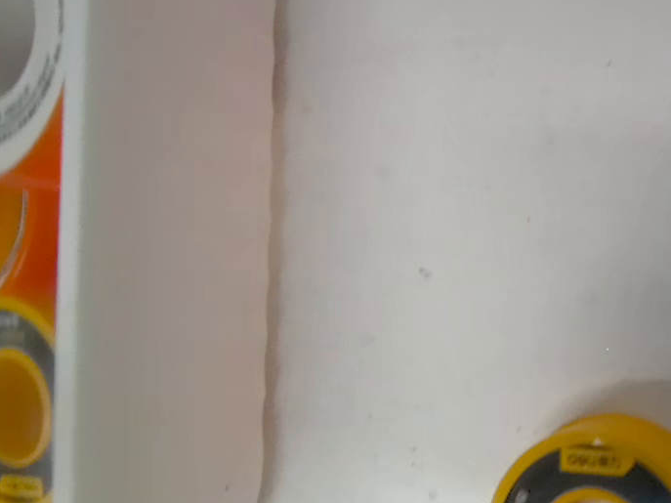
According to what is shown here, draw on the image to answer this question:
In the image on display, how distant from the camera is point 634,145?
0.148 meters

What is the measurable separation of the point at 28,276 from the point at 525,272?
156 mm

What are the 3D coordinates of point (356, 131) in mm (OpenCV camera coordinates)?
(8, -32, 201)

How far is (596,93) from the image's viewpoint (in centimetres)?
15.5

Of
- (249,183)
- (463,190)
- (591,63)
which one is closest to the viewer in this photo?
(591,63)

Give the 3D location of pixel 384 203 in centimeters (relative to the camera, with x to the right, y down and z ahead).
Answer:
(1.5, -1.3, 19.4)

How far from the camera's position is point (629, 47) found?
0.150 metres

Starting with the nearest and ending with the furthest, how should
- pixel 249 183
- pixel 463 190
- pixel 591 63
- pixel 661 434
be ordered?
pixel 661 434 < pixel 591 63 < pixel 463 190 < pixel 249 183

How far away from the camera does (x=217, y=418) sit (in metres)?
0.194

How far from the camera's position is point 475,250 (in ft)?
0.572

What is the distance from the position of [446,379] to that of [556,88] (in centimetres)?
7.8

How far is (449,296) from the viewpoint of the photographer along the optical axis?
0.178 meters

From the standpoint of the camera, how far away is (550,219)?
0.161m

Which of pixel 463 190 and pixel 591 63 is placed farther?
pixel 463 190

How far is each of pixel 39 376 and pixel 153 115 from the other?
73 millimetres

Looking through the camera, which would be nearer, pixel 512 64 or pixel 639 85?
pixel 639 85

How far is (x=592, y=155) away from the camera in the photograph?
0.508ft

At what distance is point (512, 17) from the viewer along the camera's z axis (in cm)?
17.1

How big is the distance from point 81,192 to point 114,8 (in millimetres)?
39

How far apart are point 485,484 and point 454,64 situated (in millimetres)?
106

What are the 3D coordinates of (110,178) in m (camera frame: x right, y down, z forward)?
(-0.043, -0.014, 0.166)

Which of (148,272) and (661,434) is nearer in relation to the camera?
(661,434)

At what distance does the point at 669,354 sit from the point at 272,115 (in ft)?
0.435
